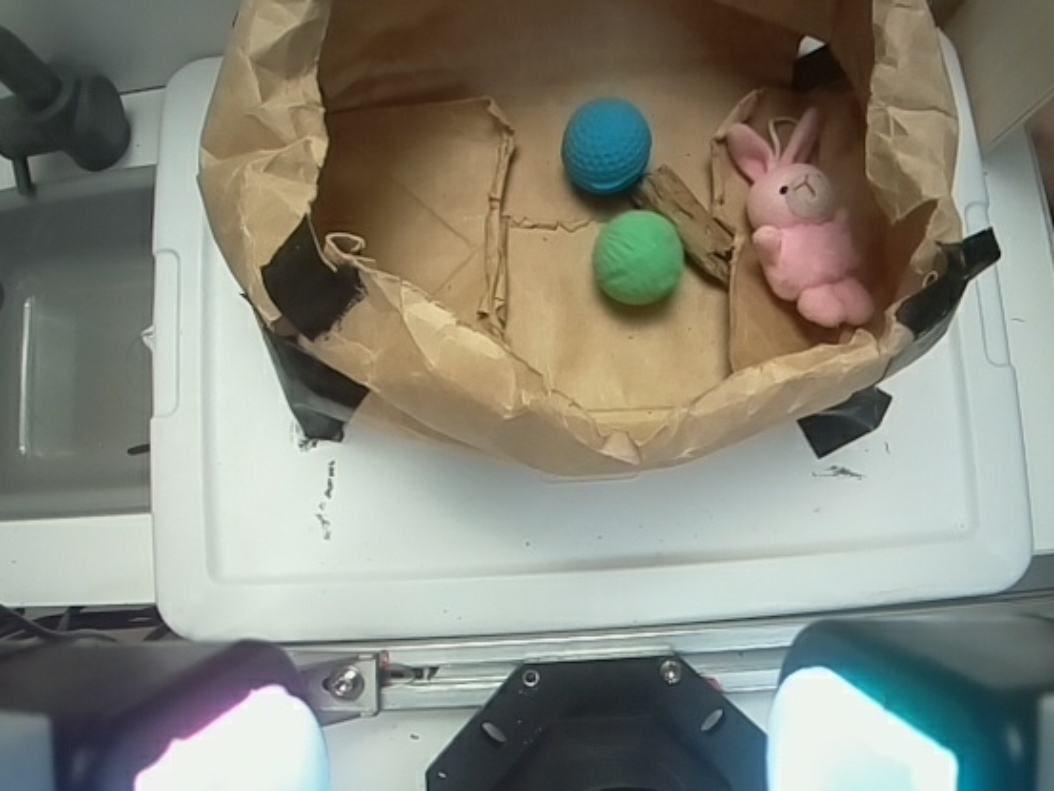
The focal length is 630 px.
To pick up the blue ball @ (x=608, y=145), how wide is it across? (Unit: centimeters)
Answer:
3.8 centimeters
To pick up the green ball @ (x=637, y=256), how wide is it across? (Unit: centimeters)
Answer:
4.0 centimeters
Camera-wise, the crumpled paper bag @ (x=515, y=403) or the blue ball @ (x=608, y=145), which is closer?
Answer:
The crumpled paper bag
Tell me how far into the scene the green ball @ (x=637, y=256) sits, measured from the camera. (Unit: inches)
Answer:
10.7 inches
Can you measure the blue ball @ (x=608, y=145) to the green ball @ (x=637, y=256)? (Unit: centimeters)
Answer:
4.7 centimeters
